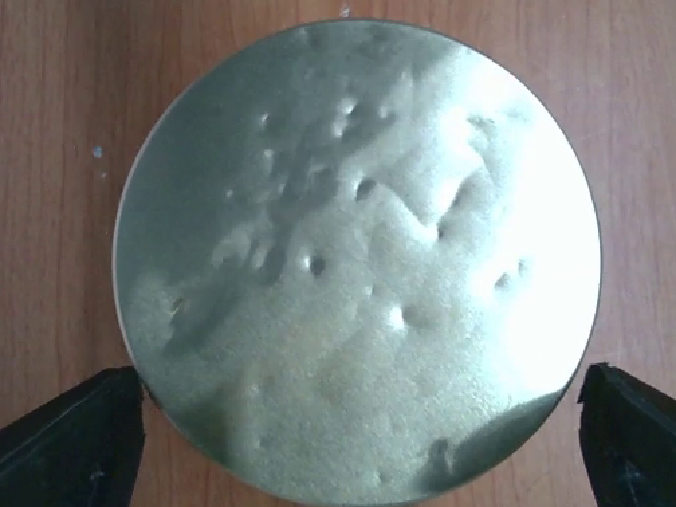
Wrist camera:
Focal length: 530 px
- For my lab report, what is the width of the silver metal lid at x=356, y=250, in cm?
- 7.9 cm
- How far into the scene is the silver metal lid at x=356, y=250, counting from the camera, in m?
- 0.085 m
